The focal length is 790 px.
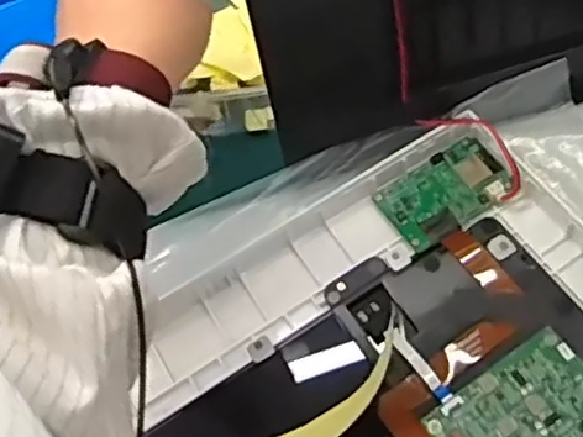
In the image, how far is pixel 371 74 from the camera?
36.7 centimetres

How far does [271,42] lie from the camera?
0.352 metres

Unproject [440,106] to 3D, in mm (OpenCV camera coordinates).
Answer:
(78, -58, 398)

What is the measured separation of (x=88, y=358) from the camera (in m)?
0.224

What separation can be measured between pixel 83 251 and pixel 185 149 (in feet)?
0.161

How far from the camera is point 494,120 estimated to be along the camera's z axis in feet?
1.328

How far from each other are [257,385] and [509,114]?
20.8 centimetres

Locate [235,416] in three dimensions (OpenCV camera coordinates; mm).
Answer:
(-28, 106, 457)

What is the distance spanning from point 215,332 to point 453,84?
6.63 inches

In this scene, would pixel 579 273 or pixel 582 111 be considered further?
pixel 582 111

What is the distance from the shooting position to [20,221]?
0.807 ft

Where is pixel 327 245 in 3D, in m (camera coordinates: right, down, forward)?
(0.019, 0.012, 0.388)

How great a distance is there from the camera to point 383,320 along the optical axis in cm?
36.2

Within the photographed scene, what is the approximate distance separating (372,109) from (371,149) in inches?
1.17

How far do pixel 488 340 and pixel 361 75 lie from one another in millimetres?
133

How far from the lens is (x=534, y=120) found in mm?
405

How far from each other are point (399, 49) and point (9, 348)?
0.226 meters

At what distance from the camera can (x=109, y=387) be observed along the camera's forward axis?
0.748 feet

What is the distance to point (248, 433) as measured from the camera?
0.458 m
